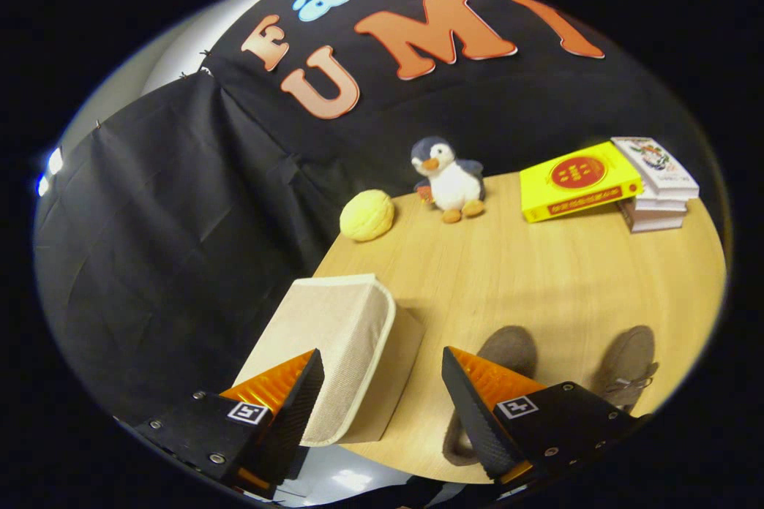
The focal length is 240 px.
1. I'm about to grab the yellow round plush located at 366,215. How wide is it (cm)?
17.8 centimetres
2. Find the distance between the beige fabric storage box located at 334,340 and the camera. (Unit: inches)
10.3 inches
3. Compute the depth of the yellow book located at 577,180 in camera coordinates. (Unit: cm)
32.5 centimetres
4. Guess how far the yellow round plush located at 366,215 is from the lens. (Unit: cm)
66.6 centimetres
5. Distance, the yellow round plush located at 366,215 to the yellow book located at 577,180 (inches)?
21.3 inches
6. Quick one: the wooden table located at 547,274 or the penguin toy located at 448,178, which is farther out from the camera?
the penguin toy
